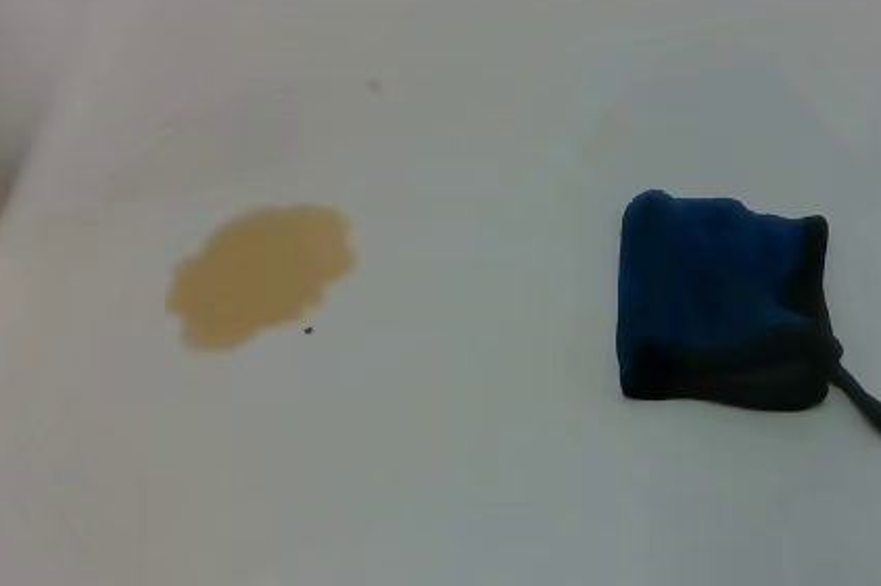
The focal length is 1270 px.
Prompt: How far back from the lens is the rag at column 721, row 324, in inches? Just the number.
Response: 22.4

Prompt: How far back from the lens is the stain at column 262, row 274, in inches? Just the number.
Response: 24.3

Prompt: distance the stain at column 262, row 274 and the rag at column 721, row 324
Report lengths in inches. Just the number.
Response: 8.9

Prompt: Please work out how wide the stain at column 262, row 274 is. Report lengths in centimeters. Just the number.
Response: 9.1

